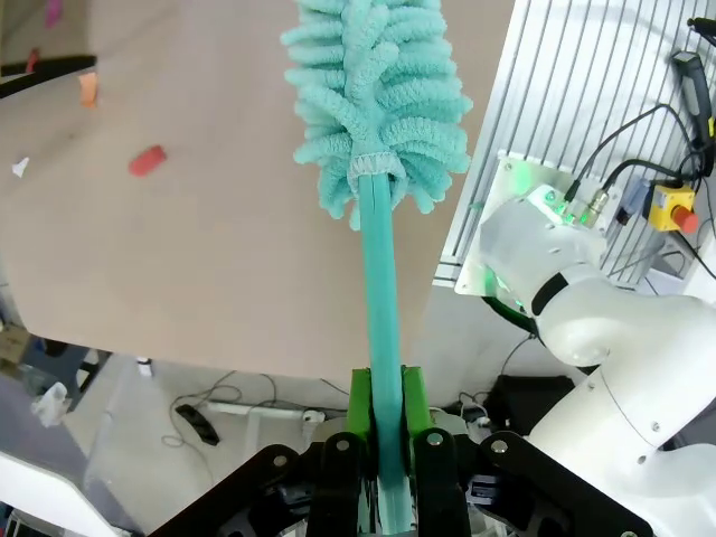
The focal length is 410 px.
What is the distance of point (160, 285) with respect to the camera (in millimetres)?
458

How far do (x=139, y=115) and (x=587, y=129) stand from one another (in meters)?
0.59

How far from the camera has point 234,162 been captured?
1.250 feet

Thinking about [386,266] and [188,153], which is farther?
[188,153]

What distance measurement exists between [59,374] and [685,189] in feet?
6.52

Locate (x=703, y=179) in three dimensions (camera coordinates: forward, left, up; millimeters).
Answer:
(548, -635, 180)

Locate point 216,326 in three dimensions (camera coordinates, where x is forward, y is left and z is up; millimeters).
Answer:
(499, 188, -65)

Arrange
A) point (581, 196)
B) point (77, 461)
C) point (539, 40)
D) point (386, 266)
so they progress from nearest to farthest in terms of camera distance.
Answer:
point (386, 266) < point (539, 40) < point (581, 196) < point (77, 461)

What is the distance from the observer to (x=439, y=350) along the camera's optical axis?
1779 mm

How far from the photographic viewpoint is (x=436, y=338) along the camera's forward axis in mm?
1731

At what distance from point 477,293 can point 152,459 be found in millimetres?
2596

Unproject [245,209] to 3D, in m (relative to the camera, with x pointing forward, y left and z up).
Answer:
(0.411, 0.123, 0.069)

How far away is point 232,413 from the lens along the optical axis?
1.97 metres

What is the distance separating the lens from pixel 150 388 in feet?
6.15

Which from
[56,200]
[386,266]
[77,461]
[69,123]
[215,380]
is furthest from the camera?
[77,461]

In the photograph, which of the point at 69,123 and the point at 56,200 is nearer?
the point at 69,123

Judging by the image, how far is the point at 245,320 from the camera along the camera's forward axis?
0.50 metres

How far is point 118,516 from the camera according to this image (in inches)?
120.58

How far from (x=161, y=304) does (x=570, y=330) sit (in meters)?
0.49

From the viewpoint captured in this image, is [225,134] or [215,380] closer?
[225,134]

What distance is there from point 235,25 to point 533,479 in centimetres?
38.5

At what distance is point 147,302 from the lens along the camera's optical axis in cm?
47.1

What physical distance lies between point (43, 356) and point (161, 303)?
4.547 ft
